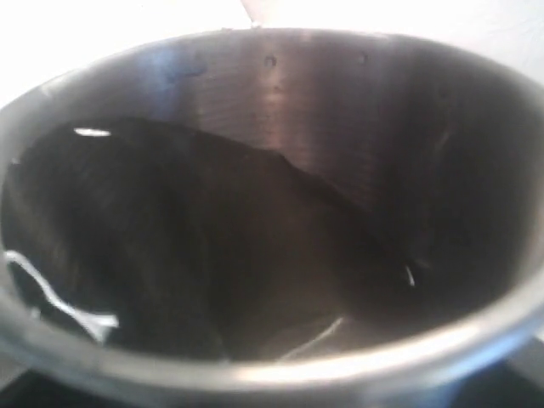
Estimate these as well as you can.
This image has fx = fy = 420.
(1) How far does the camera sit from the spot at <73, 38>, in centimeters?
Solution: 59.0
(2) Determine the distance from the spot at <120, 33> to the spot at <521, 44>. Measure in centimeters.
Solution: 59.7
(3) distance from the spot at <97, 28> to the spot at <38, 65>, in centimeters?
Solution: 19.1
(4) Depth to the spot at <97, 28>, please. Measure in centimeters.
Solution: 65.7
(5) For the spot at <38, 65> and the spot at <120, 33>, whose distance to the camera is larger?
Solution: spot at <120, 33>
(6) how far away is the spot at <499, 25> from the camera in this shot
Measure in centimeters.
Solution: 59.8
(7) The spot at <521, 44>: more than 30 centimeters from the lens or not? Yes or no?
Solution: Yes.
